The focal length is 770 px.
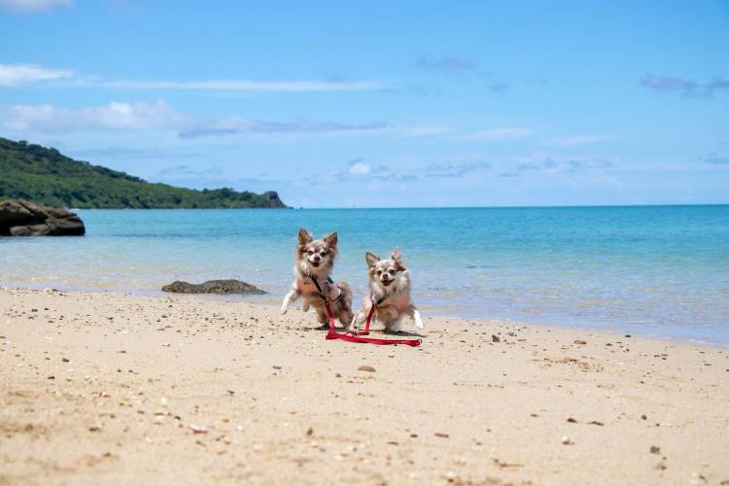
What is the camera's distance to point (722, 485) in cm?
479

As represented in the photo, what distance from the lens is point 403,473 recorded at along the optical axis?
452 centimetres

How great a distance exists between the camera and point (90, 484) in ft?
13.3

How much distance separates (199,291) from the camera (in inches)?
669

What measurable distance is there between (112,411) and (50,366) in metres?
1.58

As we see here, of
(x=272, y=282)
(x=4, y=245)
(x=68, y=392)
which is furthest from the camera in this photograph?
(x=4, y=245)

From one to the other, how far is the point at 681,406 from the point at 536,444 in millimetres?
2219

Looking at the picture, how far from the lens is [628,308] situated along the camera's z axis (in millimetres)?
14672

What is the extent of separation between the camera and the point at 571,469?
4852 mm

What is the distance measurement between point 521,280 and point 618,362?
10682mm

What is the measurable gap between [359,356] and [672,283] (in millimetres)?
12643

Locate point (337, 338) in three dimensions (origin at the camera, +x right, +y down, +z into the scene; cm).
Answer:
(-34, 123, 993)

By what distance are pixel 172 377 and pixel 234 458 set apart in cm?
219

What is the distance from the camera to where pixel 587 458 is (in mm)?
5117

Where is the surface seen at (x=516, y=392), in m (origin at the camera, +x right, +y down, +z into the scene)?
(1.38, 1.35, 7.02)

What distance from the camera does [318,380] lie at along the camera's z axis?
6887 mm

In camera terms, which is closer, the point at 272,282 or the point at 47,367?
the point at 47,367

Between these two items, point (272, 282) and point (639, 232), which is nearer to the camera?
point (272, 282)

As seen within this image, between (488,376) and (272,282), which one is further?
(272,282)

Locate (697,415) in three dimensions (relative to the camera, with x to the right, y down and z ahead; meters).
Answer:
(2.82, 1.46, 6.57)

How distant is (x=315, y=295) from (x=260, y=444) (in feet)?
21.2

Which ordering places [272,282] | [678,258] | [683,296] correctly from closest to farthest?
[683,296], [272,282], [678,258]

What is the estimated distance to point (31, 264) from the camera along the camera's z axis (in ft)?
78.0
